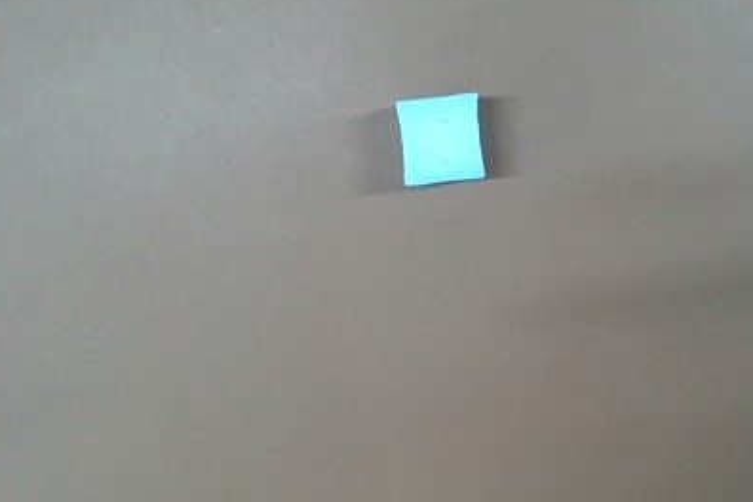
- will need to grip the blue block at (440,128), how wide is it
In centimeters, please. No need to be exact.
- Around 6 centimeters.
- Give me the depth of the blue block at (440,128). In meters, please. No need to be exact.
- Around 0.54 meters.
